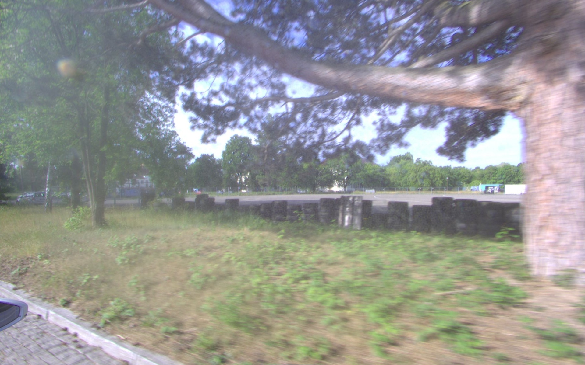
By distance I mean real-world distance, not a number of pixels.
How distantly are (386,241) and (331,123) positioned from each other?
4.74 m

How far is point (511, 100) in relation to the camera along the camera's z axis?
3.73 metres

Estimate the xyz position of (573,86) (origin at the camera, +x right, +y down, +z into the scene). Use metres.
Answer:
(2.90, -1.00, 3.09)

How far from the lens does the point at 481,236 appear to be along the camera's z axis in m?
7.60

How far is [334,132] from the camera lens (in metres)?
9.21

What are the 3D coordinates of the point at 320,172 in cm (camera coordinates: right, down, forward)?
(88, -47, 933)

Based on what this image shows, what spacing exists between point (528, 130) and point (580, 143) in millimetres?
600

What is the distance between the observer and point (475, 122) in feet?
29.0

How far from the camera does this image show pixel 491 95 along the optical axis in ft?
13.1

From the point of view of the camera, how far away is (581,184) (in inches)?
122

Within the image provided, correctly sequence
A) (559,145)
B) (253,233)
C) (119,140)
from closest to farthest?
(559,145)
(253,233)
(119,140)

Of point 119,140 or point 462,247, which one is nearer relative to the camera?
point 462,247

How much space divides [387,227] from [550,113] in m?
7.33

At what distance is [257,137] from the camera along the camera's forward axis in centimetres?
1037

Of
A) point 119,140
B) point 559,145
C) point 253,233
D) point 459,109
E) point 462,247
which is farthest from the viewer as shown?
point 119,140

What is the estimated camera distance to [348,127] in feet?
29.2

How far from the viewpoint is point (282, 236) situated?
7.72 m

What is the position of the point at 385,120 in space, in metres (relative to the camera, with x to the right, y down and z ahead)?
(3.29, -2.29, 10.58)

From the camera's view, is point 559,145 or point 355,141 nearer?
point 559,145

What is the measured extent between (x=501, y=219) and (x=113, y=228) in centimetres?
1123

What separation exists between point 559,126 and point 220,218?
10290 millimetres

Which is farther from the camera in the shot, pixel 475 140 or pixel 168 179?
pixel 168 179

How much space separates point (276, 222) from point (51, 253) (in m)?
7.11
